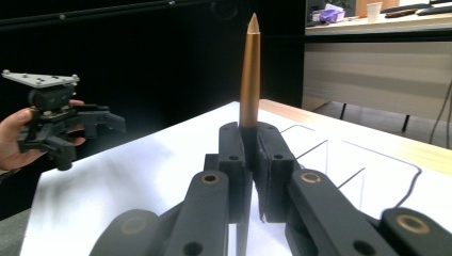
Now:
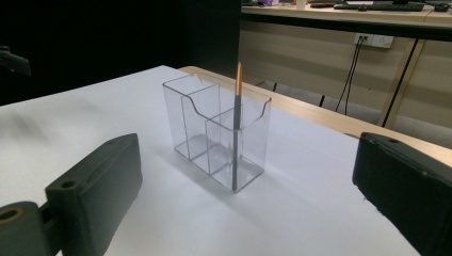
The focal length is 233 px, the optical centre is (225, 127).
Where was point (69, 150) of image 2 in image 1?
[156, 206]
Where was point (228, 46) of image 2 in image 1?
[293, 70]
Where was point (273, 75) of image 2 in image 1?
[343, 95]
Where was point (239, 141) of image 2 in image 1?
hidden
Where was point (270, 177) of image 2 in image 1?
out of view
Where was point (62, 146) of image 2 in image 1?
[148, 200]
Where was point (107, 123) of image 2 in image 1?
[188, 172]
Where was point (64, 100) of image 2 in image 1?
[146, 145]
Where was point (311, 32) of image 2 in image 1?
[390, 46]
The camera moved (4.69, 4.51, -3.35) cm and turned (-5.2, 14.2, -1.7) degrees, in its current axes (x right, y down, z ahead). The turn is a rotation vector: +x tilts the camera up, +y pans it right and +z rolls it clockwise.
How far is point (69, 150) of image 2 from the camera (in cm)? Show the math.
Same point in image 1: (156, 206)
Lens distortion: small
Without the rotation = (156, 206) rotated by (5.2, -14.2, 1.7) degrees = (87, 187)
Shift in y = 187 − 150 = 37 px
Pixels from centre = 187 − 127 = 60 px
Depth = (focal length × move down − pixels from centre × move ahead) / shift = (233 × 4.51 − 60 × (-3.35)) / 37 = (1050.83 − (-201)) / 37 = 1251.83 / 37 = 33.8 cm
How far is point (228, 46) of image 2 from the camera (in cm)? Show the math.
Same point in image 1: (293, 70)
Lens distortion: small
Without the rotation = (293, 70) rotated by (5.2, -14.2, 1.7) degrees = (236, 51)
Shift in x = 236 − 228 = 8 px, too small to triangulate
Estimated depth ≈ 139.3 cm
